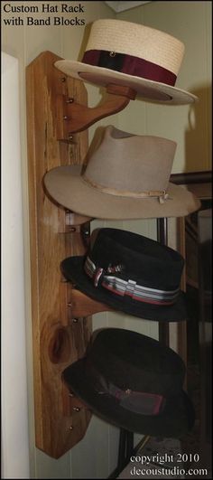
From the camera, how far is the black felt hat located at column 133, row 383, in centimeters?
95.0 cm
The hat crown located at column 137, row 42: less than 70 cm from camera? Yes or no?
no
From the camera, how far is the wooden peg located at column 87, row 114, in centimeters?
93.5 cm
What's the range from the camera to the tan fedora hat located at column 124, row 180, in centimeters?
86.6 cm
